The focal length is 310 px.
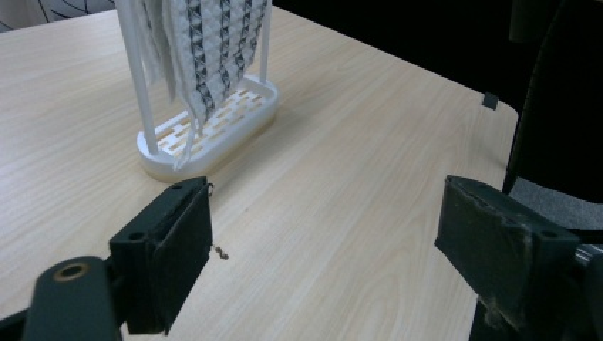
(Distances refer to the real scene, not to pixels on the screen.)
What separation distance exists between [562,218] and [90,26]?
161.7 centimetres

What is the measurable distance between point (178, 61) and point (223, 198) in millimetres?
117

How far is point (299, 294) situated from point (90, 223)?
0.163 m

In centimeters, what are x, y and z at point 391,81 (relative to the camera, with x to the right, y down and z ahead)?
(13.5, -13.3, 46.1)

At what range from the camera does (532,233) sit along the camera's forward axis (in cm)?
6.2

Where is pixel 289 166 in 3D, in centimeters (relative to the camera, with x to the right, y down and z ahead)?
(-1.2, -0.4, 30.3)

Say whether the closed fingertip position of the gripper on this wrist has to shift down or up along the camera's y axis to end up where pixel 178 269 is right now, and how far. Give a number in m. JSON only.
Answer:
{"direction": "down", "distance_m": 0.017}

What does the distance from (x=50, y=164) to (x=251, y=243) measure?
0.185m

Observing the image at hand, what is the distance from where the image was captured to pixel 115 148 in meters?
0.283

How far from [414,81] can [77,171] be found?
0.443 metres

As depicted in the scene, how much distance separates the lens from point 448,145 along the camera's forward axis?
0.373m

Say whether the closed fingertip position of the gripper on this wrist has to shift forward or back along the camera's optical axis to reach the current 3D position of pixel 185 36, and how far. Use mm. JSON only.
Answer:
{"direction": "forward", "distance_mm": 72}

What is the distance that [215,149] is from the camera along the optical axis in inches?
10.76

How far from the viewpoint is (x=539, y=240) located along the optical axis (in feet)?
0.197

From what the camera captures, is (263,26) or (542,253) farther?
(263,26)

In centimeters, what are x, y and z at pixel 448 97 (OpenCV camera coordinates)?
(21.8, -10.9, 45.7)

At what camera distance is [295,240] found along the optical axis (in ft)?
0.810

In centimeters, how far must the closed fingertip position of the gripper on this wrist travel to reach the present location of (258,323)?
13.1

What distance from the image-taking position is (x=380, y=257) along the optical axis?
0.249 meters

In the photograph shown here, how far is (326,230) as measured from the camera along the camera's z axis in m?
0.258

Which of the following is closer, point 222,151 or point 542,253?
point 542,253

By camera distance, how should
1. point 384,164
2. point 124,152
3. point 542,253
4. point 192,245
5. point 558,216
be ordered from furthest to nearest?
1. point 558,216
2. point 384,164
3. point 124,152
4. point 192,245
5. point 542,253

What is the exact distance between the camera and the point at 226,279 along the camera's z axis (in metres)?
0.216

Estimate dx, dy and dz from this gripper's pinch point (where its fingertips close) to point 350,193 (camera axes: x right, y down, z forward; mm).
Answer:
(36, 14, 178)

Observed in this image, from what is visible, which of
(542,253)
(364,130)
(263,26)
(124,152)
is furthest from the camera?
(364,130)

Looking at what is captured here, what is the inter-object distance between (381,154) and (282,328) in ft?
0.692

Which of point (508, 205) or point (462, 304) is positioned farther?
point (462, 304)
